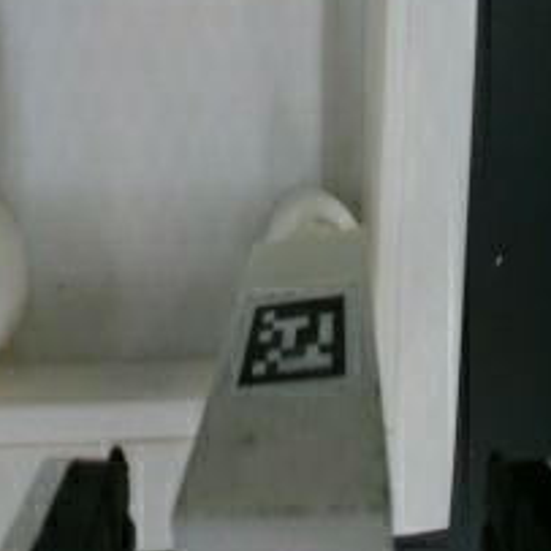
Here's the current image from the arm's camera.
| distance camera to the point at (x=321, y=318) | 3.6 in |
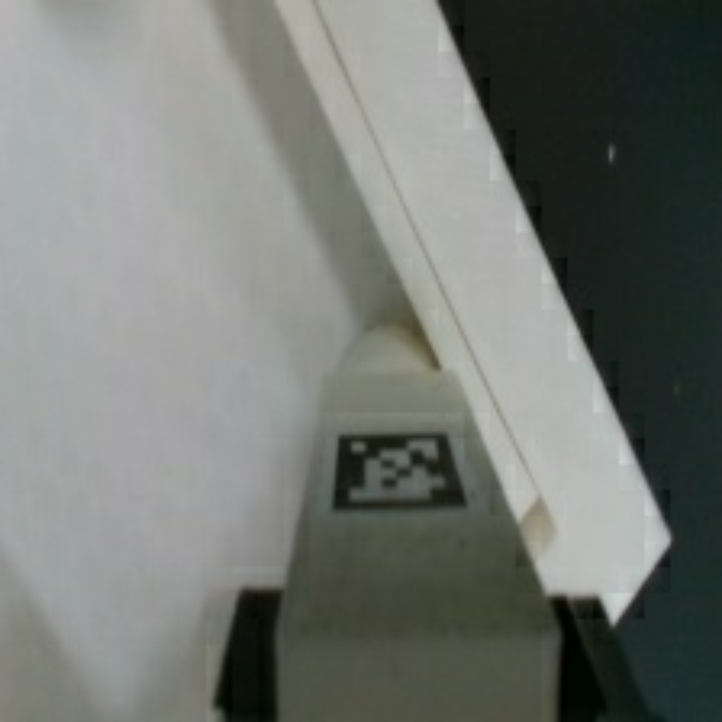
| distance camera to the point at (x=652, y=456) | 5.9 in |
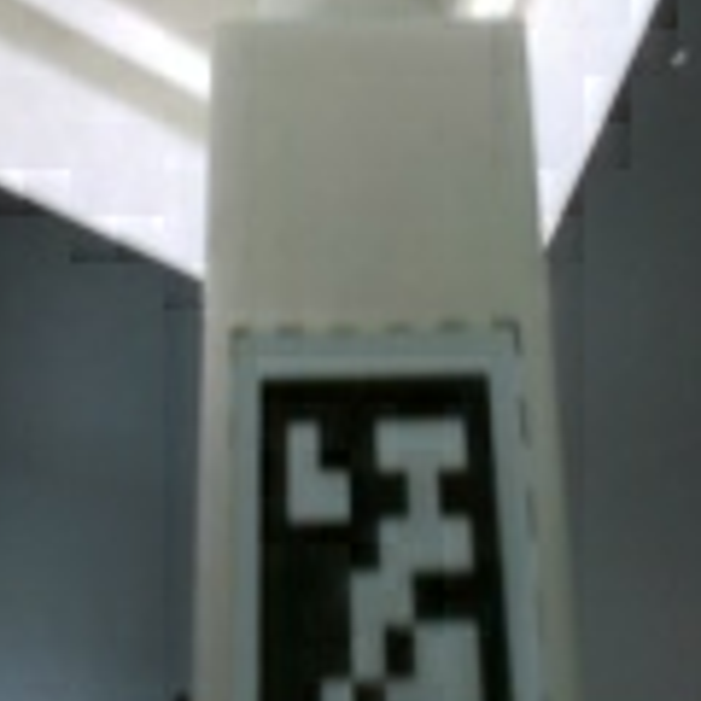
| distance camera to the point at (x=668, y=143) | 8.3 in |
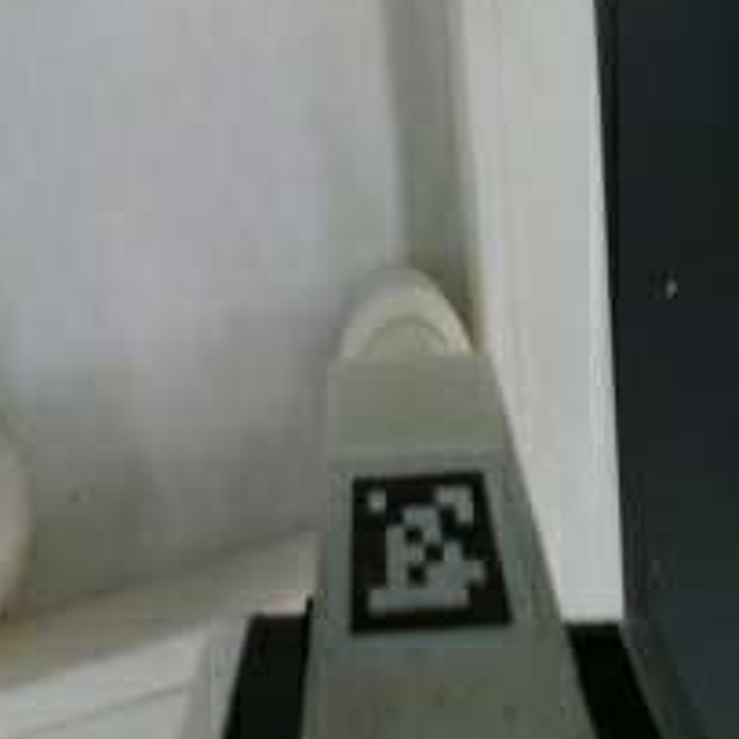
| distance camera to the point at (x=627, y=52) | 5.8 in |
